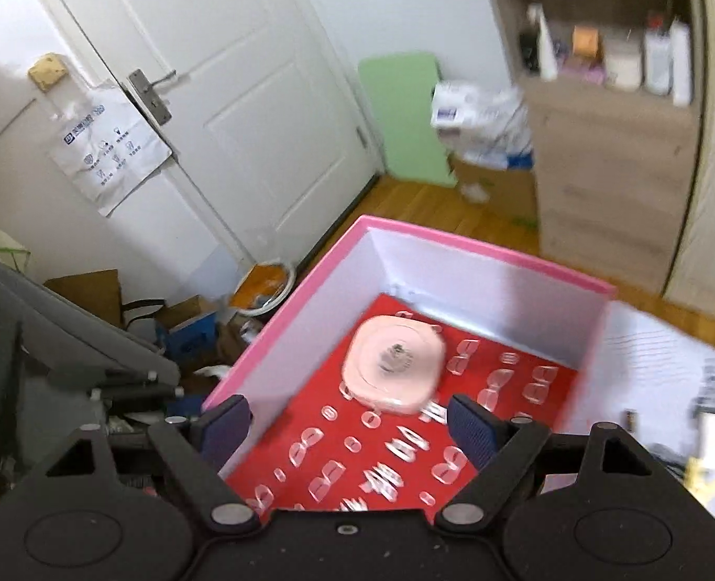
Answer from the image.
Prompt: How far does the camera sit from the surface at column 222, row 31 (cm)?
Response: 105.5 centimeters

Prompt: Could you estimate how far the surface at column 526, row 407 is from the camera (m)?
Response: 0.259 meters

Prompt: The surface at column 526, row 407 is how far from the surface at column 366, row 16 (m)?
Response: 1.468 meters

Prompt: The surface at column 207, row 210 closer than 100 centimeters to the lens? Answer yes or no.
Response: no

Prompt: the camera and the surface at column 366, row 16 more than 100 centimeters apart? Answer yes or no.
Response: yes

